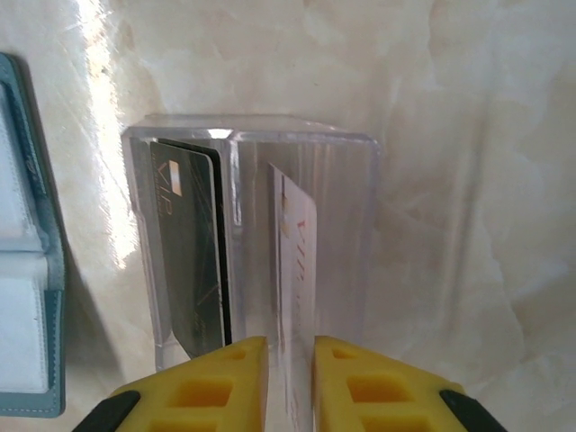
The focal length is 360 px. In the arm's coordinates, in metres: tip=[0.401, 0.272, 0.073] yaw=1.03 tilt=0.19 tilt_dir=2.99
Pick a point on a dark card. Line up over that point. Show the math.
Dark card: pixel (189, 260)
Where the gripper would land: (299, 262)
Offset right in the picture: about -0.036 m
Offset up in the picture: about 0.013 m
Picture right, in the arm's axes = (cos(yaw), sin(yaw)) = (cos(1.03), sin(1.03)) = (0.515, 0.857)
Picture up, in the arm's axes = (-sin(yaw), cos(yaw)) = (-0.857, 0.515)
Move = offset right * picture right + offset up * picture up = -0.036 * (0.515, 0.857) + 0.013 * (-0.857, 0.515) = (-0.030, -0.024) m
New position = tip + move = (0.401, 0.272) + (-0.030, -0.024) = (0.371, 0.248) m
Length of the move = sqrt((-0.030)^2 + (-0.024)^2) = 0.038 m
Lined up already (within 0.02 m)? 0.038 >= 0.02, so no
